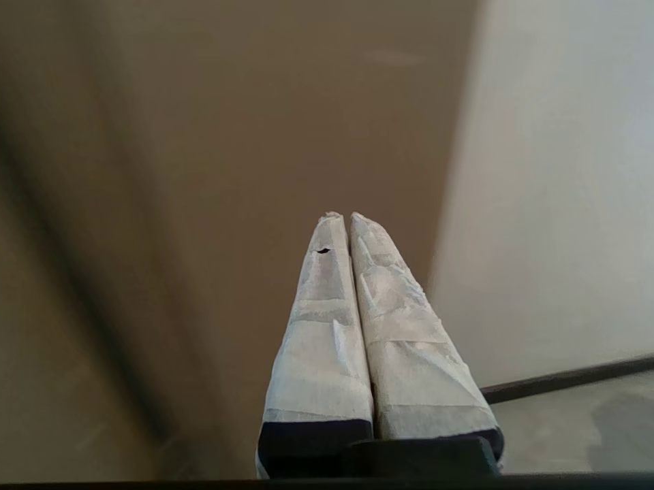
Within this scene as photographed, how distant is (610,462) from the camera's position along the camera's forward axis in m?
0.754

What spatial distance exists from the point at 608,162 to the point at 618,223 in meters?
0.094

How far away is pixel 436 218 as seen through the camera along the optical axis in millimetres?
568

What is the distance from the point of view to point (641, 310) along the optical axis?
673 millimetres

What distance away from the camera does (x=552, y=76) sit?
478 mm

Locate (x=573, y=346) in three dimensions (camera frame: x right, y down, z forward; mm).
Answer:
(400, 166, 737)

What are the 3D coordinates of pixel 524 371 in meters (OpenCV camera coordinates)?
(0.342, 0.220, 0.785)

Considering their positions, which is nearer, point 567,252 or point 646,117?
point 646,117

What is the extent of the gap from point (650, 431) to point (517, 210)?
0.530 m

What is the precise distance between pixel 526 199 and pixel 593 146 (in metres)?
0.091

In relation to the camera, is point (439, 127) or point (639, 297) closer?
point (439, 127)

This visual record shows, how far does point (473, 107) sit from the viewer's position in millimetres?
488

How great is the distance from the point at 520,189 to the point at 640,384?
528 mm

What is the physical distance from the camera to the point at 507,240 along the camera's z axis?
61.6cm

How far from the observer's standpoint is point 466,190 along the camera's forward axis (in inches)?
21.86

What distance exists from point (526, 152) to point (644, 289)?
0.296 metres

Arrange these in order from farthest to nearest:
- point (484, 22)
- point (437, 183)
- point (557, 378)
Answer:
point (557, 378), point (437, 183), point (484, 22)

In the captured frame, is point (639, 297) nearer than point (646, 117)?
No

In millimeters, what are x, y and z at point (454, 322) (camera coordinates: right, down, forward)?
(204, 126, 723)

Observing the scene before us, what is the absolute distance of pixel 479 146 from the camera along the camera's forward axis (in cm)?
51.9

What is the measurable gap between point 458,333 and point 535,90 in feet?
1.327

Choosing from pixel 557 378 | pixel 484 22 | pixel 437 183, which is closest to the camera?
pixel 484 22

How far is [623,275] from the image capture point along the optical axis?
63.5 cm
